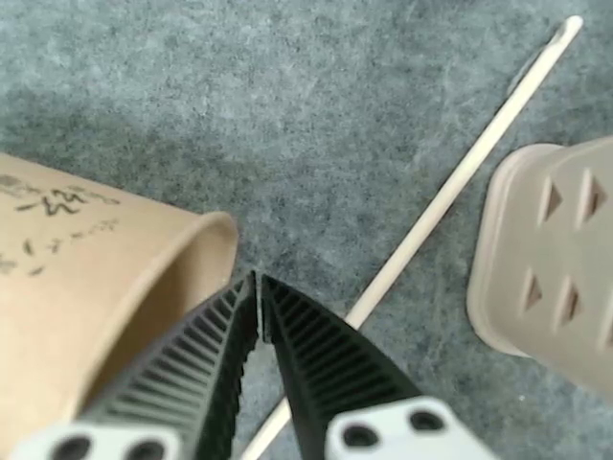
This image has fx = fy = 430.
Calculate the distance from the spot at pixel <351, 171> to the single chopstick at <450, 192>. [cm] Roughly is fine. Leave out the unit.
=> 4
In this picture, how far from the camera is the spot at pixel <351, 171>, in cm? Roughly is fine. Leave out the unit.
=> 15
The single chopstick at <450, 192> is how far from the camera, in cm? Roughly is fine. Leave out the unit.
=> 15
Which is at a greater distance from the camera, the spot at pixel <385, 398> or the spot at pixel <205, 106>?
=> spot at pixel <205, 106>
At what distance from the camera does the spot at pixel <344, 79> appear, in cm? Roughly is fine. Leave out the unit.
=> 15
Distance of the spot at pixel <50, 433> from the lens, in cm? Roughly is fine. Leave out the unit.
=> 7
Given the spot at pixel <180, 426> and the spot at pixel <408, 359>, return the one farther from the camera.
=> spot at pixel <408, 359>
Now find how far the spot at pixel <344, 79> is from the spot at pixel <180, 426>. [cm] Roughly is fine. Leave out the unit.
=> 12
